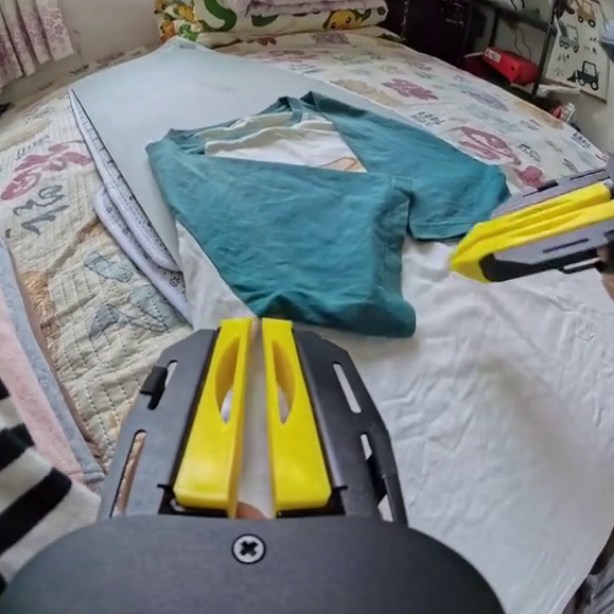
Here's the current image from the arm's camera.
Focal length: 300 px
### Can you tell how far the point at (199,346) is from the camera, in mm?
The depth is 98 mm.

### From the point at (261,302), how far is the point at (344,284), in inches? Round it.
Roughly 3 in in a straight line.

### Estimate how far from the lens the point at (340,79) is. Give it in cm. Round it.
Roughly 70 cm.

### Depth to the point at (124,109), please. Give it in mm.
Estimated at 536 mm.

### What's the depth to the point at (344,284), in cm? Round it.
Roughly 28 cm.

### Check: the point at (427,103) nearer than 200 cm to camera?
Yes.

